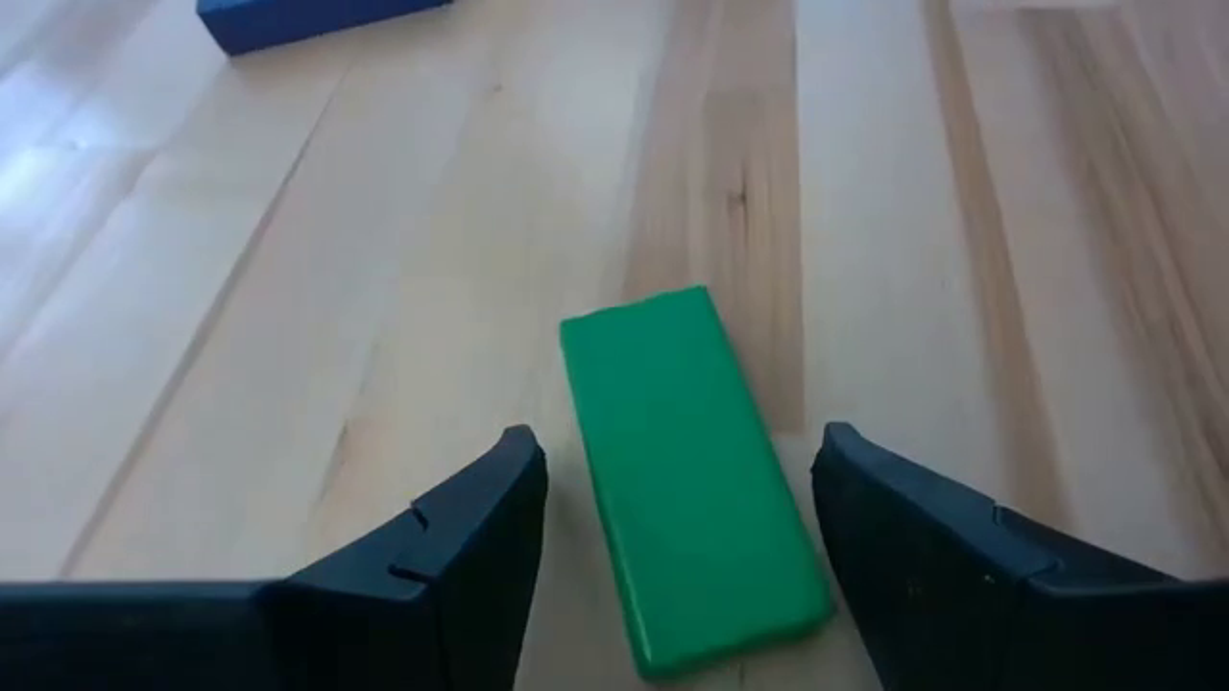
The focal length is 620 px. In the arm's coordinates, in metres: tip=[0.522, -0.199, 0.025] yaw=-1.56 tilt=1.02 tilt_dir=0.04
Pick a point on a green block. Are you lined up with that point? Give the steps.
Green block: at (690, 471)
Where the gripper would land if lowered vertically: (678, 460)
Offset right in the image ≈ 0.002 m
Offset up in the image ≈ -0.008 m
Image right, in the arm's axes = (cos(yaw), sin(yaw)) = (cos(-1.56), sin(-1.56)) = (0.011, -1.000)
Image up, in the arm's axes = (-sin(yaw), cos(yaw)) = (1.000, 0.011)
Move = offset right × image right + offset up × image up = 0.002 × (0.011, -1.000) + (-0.008) × (1.000, 0.011) = (-0.008, -0.002) m
Goal = tip + move = (0.522, -0.199) + (-0.008, -0.002) = (0.514, -0.201) m
Length of the move = √((-0.008)² + (-0.002)²) = 0.008 m
Lined up (within 0.02 m)? 0.008 < 0.02, so yes
